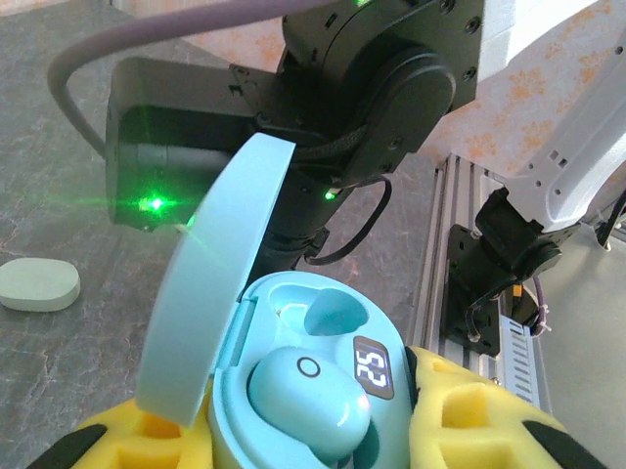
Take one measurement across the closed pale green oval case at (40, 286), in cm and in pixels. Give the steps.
Real size ≈ 4.4 cm
Edge pixels: (40, 258), (40, 312)
Size in the image = 312 − 258 = 54 px
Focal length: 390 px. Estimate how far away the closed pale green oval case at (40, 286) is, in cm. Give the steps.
Distance from the camera = focal length × real size ÷ size in the image = 390 × 4.4 ÷ 54 = 31.8 cm
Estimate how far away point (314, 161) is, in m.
0.173
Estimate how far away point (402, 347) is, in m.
0.087
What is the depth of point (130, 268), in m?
0.365
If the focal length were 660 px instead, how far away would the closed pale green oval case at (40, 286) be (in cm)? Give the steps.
Distance from the camera = focal length × real size ÷ size in the image = 660 × 4.4 ÷ 54 = 53.8 cm
